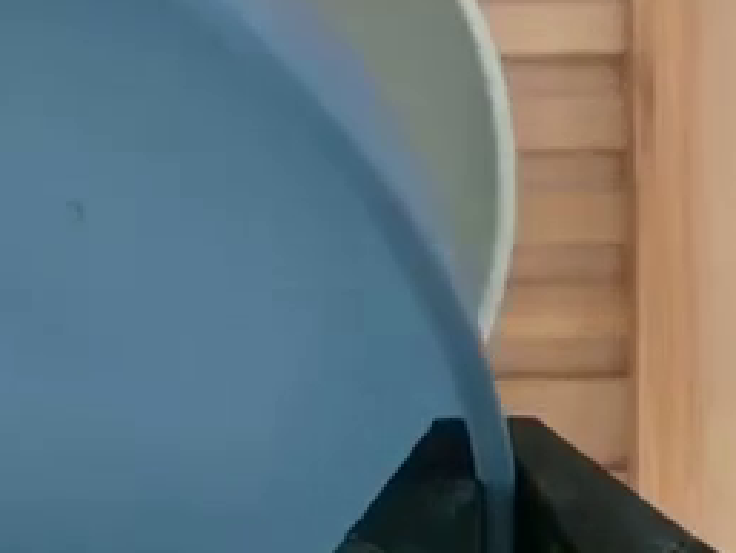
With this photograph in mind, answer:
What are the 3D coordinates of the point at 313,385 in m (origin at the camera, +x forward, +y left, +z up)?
(0.125, 0.007, -0.015)

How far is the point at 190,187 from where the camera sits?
0.124 metres

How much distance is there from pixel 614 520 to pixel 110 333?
88 mm

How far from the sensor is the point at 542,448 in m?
0.096

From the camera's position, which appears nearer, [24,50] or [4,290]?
[24,50]

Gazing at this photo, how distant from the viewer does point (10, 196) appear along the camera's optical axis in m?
0.134

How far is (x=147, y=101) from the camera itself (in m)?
0.119

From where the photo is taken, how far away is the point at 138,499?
0.476 feet

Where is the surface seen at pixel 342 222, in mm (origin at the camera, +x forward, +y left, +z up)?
(114, 3, 7)

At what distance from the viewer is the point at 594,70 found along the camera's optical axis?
0.877 feet

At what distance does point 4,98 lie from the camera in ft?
0.411

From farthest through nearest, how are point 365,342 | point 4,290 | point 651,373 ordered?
1. point 651,373
2. point 4,290
3. point 365,342

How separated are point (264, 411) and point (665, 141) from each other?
16.5 centimetres

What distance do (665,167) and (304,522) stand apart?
0.165 metres

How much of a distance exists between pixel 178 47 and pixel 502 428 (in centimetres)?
6.0

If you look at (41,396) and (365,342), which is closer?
(365,342)

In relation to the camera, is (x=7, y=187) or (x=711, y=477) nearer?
(x=7, y=187)

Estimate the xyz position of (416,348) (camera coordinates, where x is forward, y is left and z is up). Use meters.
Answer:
(0.113, -0.006, -0.009)

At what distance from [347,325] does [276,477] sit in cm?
2.8

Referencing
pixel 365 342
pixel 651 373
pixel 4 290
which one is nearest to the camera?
pixel 365 342

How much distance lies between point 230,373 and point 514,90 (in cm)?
16.5

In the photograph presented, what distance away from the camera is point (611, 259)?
26.8 centimetres

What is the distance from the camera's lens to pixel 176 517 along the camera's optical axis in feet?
0.468
